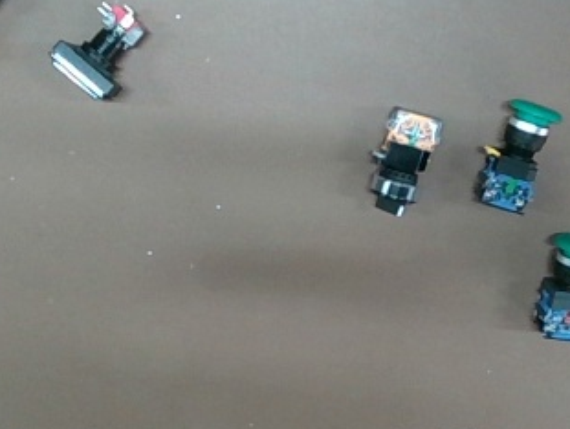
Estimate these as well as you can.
Question: Give the depth of the point at <387, 145> relative to the camera.
1) 52.1 centimeters
2) 23.9 centimeters
Answer: 1) 52.1 centimeters

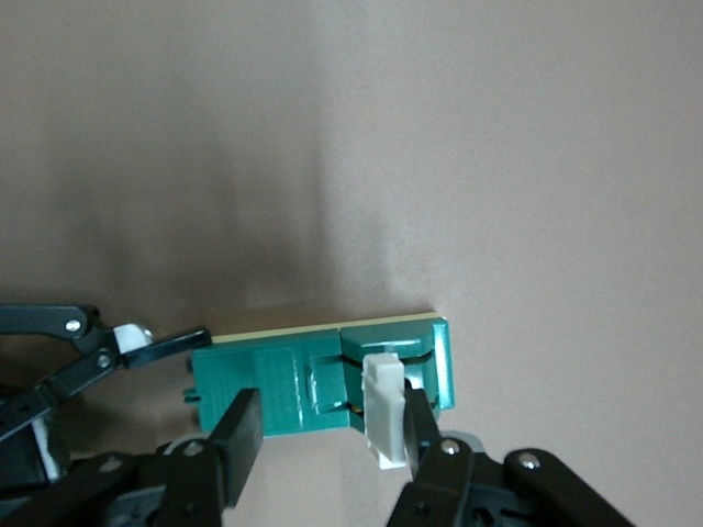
Question: Give the depth of the point at <382, 127> relative to the camera.
1) 6.9 centimeters
2) 12.3 centimeters
3) 38.6 centimeters
4) 21.8 centimeters
Answer: 4) 21.8 centimeters

